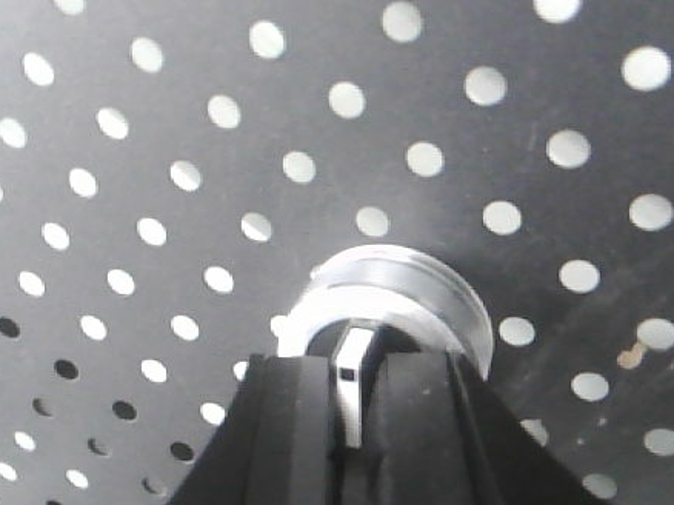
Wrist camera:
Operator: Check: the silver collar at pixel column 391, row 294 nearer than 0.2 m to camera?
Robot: Yep
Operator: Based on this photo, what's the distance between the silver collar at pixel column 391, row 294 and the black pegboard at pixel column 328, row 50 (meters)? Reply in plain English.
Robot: My estimate is 0.043 m.
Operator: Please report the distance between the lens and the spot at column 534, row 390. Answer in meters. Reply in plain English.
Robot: Approximately 0.144 m.
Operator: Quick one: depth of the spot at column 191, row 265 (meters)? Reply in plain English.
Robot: Around 0.158 m.
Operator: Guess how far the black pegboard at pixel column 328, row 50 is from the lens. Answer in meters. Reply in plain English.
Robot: Approximately 0.128 m.
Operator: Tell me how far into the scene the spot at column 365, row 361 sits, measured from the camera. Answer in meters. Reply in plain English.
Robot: It's about 0.115 m away.
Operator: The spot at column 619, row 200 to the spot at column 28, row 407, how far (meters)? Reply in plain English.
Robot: Just about 0.145 m.
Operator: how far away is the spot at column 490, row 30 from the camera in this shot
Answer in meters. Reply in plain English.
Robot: That's 0.119 m.
